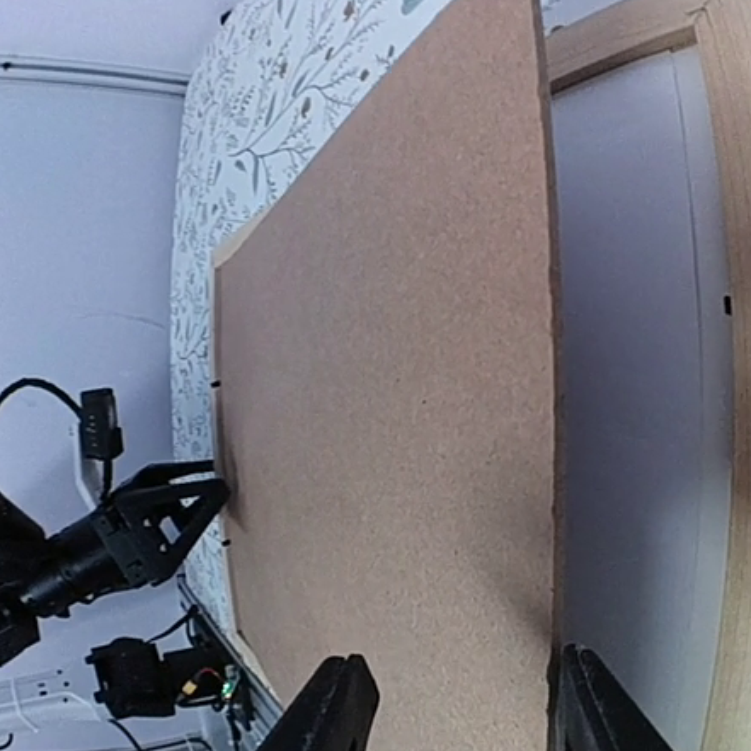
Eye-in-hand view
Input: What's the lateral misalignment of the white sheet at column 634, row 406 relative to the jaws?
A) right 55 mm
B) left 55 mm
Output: A
